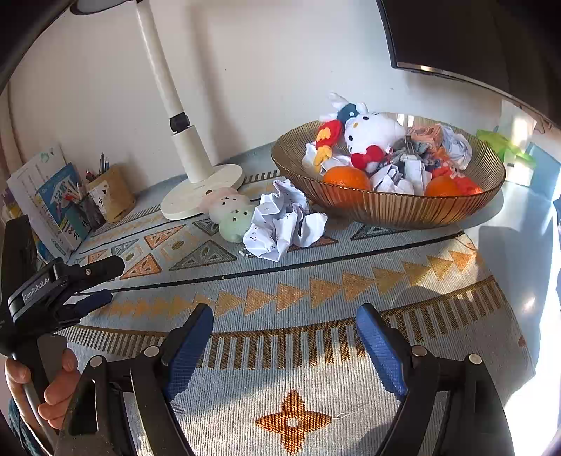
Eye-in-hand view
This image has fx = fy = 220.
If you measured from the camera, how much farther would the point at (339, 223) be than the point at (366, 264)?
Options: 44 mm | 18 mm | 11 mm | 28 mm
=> 44 mm
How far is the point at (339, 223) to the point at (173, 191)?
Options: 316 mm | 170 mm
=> 316 mm
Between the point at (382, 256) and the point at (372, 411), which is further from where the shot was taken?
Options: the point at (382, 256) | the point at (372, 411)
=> the point at (382, 256)
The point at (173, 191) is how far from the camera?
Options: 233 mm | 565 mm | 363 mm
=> 363 mm
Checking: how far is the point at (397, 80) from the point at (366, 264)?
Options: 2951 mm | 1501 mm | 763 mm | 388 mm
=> 388 mm
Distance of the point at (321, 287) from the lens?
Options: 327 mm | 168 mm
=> 168 mm
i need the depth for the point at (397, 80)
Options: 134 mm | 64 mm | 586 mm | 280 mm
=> 280 mm
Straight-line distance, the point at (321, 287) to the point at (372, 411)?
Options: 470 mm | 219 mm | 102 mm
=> 102 mm
